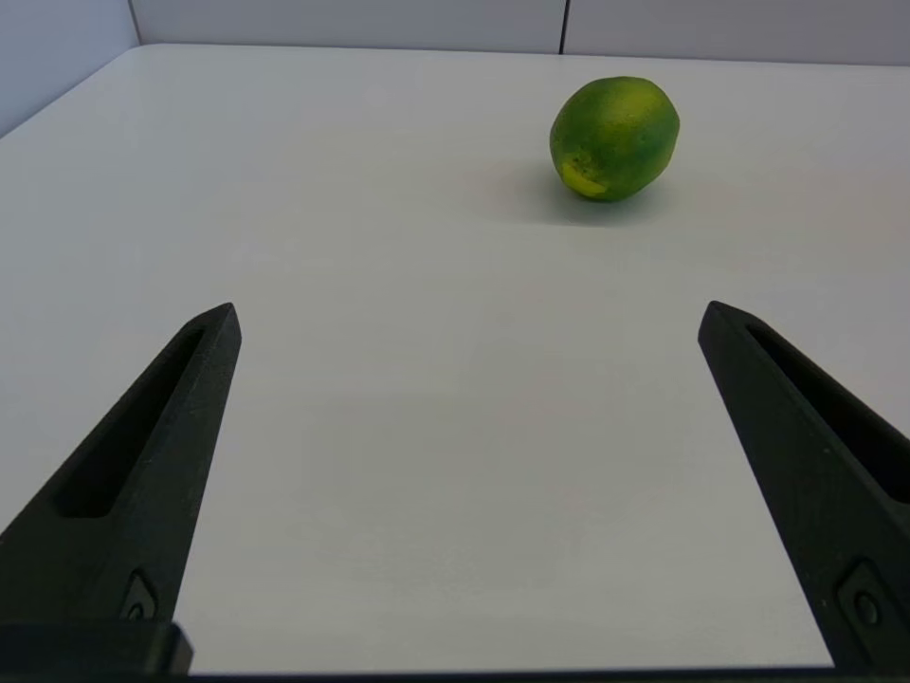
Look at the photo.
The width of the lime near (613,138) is 7cm.
